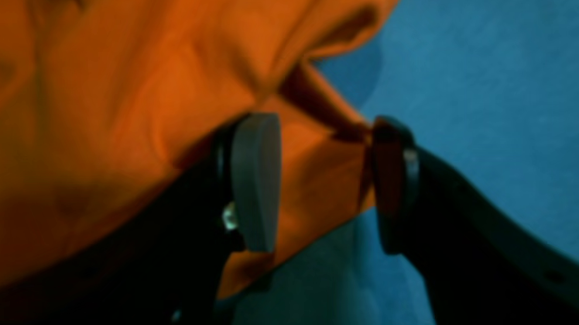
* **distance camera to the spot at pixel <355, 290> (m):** 0.120
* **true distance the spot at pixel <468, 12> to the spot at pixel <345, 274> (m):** 0.116
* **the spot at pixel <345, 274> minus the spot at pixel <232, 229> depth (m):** 0.027
